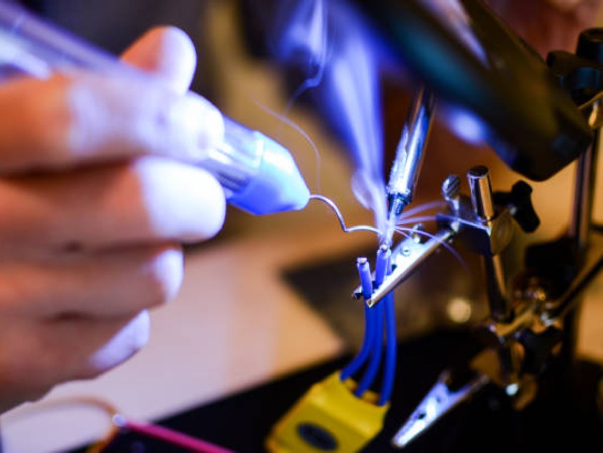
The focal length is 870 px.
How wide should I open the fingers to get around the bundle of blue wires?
0.011 metres
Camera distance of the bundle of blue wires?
0.306 metres
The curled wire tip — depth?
0.303 metres
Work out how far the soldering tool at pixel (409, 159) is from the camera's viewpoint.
0.277 metres
